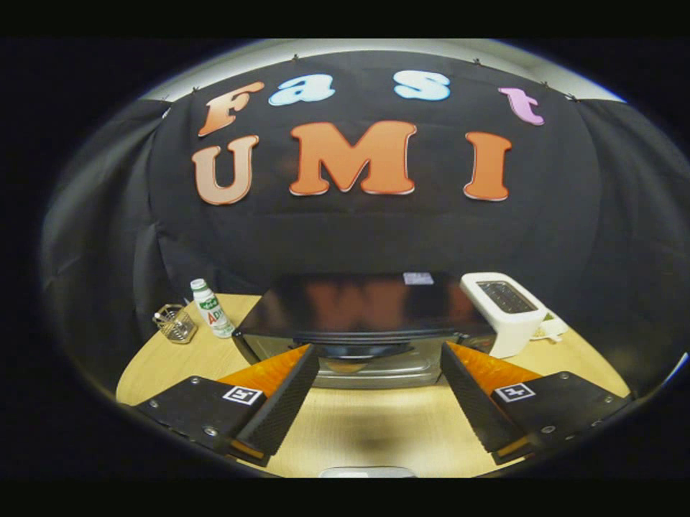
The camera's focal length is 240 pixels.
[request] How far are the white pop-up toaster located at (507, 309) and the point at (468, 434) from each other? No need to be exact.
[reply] 0.26 meters
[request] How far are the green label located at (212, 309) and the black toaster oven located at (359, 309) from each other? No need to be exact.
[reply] 0.37 meters
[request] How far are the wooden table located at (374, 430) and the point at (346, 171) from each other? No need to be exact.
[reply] 0.76 meters
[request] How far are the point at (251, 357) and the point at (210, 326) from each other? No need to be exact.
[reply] 0.25 meters
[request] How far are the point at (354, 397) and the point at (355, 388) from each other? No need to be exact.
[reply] 0.02 meters
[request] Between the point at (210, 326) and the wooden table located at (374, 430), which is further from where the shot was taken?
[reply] the point at (210, 326)
